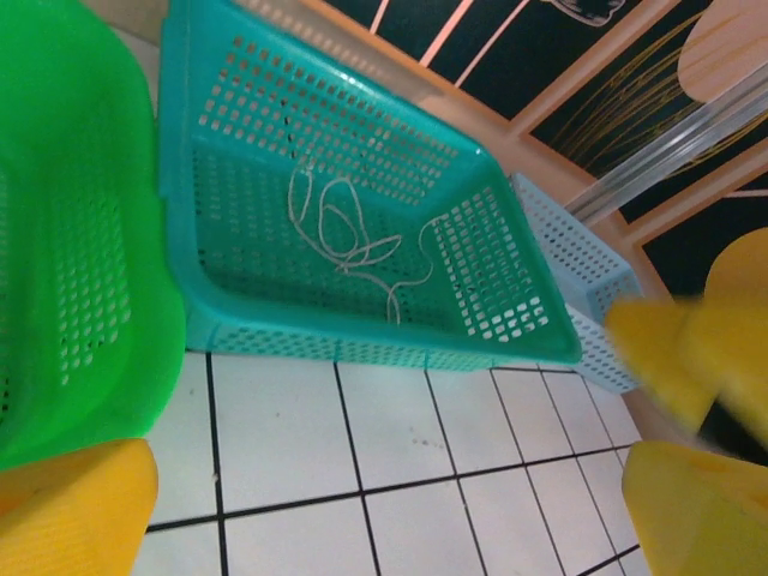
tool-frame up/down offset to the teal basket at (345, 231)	down 7.9 cm
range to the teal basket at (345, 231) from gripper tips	37.4 cm
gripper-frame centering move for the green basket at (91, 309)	left 13.9 cm, down 3.4 cm
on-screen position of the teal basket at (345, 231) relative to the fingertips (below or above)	above
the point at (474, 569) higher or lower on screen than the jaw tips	lower
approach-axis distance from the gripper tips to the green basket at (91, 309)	12.5 cm
